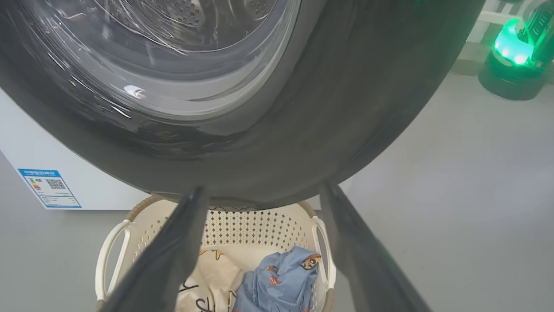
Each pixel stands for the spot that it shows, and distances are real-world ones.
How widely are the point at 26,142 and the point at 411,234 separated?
68.3 centimetres

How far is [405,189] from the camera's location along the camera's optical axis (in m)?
0.668

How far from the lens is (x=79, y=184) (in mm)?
465

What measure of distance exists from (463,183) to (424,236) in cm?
22.3

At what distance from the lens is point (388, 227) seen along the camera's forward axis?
585mm

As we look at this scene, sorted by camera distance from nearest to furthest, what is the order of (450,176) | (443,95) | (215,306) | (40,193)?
(215,306), (40,193), (450,176), (443,95)

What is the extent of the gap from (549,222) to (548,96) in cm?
79.6

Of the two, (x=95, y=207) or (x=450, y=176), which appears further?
(x=450, y=176)

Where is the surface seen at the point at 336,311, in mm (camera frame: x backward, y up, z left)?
(-461, -248, -94)

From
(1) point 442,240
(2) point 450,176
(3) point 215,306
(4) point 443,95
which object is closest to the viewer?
(3) point 215,306

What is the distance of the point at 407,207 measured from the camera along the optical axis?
626mm

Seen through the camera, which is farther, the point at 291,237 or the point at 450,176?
the point at 450,176

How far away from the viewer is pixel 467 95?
104.9cm

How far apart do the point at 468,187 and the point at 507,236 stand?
0.134 metres

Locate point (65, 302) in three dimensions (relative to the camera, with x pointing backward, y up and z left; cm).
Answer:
(-42.2, -22.2, 32.0)

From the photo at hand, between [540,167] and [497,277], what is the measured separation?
447mm

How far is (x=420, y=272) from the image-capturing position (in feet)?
1.715

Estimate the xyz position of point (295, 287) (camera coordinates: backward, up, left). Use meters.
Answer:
(-0.373, -0.169, -0.025)

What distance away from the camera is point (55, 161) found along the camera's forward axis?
0.423 metres

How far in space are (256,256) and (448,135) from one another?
2.245ft

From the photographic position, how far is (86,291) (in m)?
0.438

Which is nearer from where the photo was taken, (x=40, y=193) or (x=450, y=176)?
(x=40, y=193)

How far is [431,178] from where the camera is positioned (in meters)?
0.702
